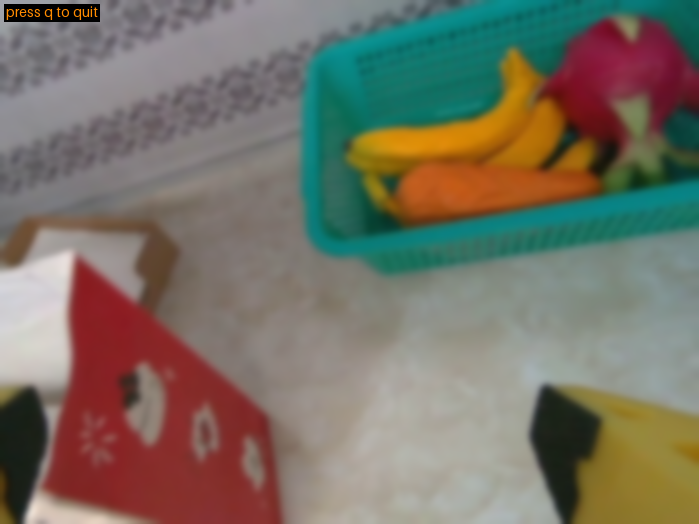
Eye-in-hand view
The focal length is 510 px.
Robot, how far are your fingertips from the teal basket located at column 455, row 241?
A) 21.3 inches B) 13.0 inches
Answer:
B
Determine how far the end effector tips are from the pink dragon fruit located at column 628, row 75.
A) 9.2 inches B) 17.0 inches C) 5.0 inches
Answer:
B
